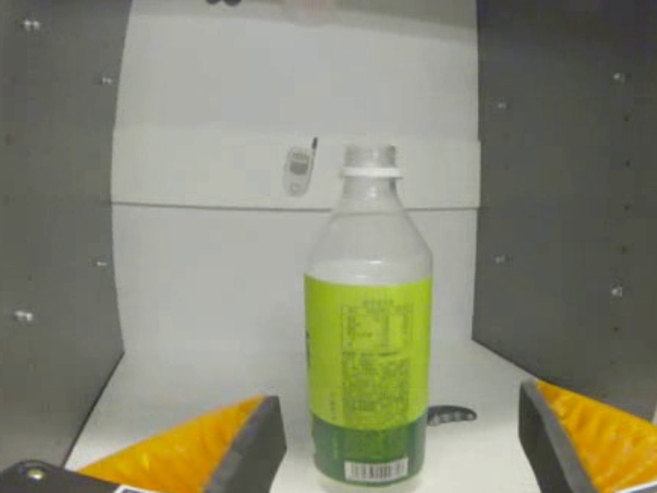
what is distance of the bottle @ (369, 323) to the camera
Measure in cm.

22.1 cm

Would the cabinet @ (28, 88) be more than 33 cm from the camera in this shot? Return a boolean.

false

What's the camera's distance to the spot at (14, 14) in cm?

18.1 cm

